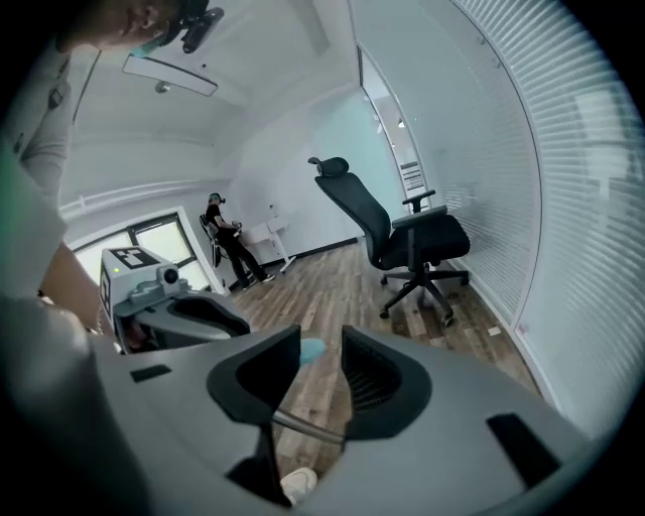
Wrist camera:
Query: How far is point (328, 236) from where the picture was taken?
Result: Depth: 2.58 m.
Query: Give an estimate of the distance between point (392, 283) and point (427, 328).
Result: 0.53 m or so.
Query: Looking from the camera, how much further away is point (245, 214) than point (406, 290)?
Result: 1.86 m.
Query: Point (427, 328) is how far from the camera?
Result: Looks like 0.72 m.
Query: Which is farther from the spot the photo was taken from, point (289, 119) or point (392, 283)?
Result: Point (289, 119) is the farther one.
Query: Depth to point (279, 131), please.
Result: Looks like 2.06 m.
